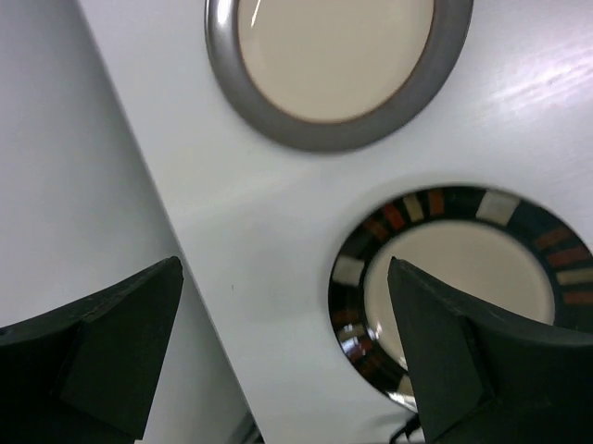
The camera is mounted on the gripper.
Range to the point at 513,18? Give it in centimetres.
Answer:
27.2 cm
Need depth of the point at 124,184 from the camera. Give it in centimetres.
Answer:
47.1 cm
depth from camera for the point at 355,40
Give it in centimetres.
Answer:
31.1 cm
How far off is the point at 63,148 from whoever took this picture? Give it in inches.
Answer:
16.4 in
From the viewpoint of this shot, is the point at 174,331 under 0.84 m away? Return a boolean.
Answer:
true
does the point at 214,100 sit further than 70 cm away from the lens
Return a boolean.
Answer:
false
